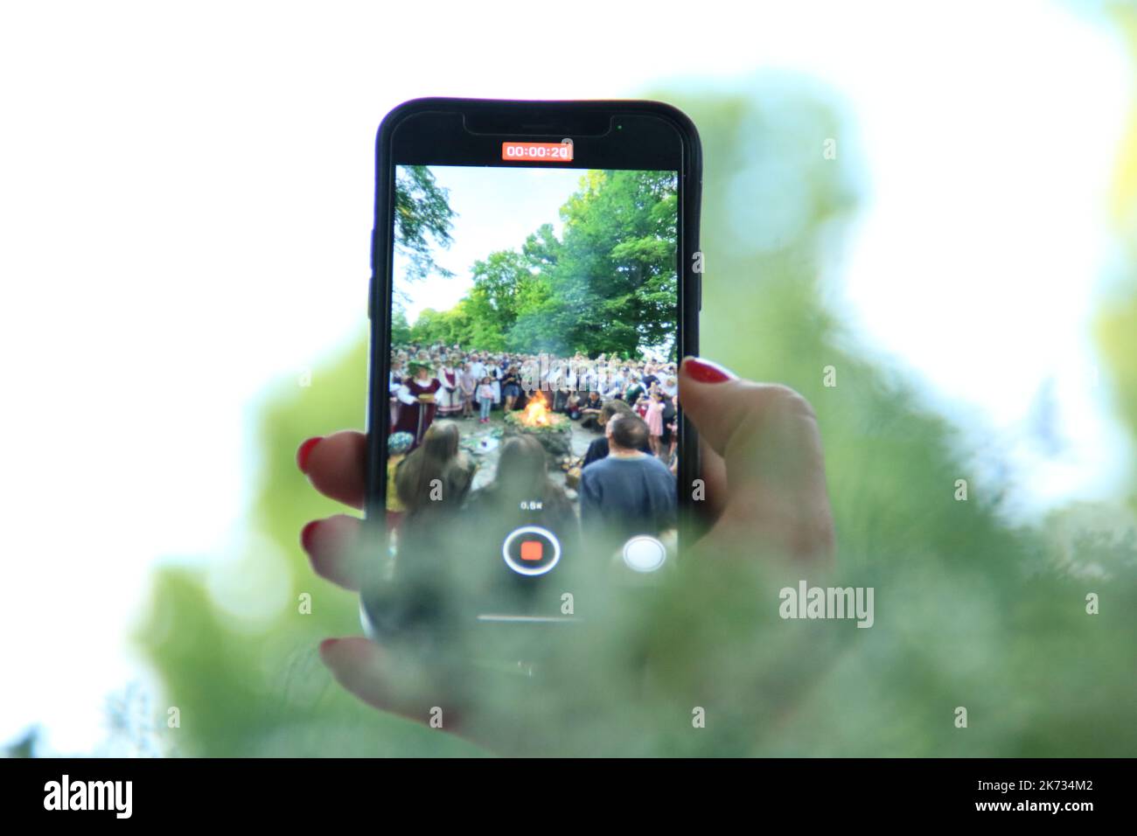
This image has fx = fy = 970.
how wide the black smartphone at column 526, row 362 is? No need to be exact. 0.07 meters
